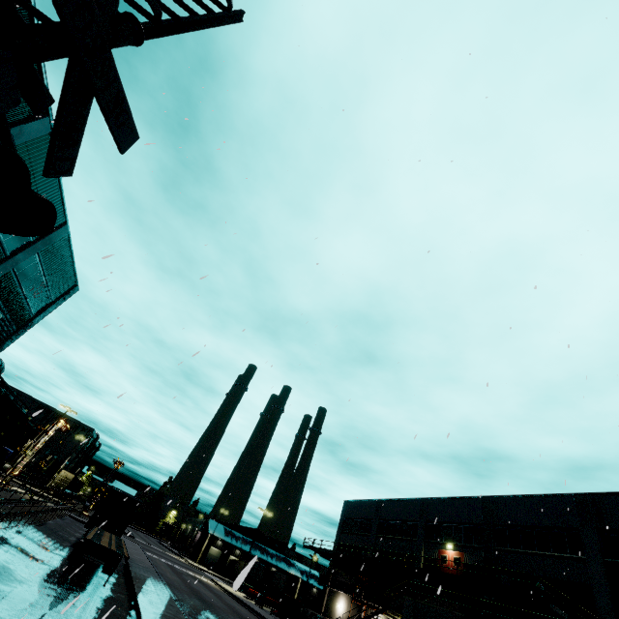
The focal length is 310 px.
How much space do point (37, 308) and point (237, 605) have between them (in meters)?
33.8

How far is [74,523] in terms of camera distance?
34750mm

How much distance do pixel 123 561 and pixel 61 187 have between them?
29.9 m

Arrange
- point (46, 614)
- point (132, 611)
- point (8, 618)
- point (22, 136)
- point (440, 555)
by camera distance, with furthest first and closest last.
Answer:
point (440, 555) → point (22, 136) → point (132, 611) → point (46, 614) → point (8, 618)

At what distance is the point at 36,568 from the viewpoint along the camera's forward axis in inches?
518

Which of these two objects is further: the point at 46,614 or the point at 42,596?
the point at 42,596

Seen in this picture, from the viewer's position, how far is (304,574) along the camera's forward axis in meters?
79.1

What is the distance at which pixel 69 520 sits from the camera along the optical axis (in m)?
33.8

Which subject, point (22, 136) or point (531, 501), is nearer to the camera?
point (22, 136)

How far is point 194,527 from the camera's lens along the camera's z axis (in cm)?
7988

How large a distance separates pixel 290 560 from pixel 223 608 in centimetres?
6329

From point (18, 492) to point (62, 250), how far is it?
30233mm

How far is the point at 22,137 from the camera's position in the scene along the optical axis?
14984mm

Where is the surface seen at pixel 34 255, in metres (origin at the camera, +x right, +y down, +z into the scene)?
(-18.61, -3.63, 20.94)

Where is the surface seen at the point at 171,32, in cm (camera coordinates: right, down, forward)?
(-189, -379, 423)

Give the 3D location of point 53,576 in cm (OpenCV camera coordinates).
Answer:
(-1096, 1146, 1326)

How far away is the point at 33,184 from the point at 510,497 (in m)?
42.5

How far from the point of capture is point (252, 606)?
3341 centimetres

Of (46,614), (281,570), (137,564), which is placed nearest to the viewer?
(46,614)

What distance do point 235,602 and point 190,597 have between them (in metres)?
14.8

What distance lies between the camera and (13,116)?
46.6ft

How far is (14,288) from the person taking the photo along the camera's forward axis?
68.7 ft

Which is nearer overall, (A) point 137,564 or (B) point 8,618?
(B) point 8,618
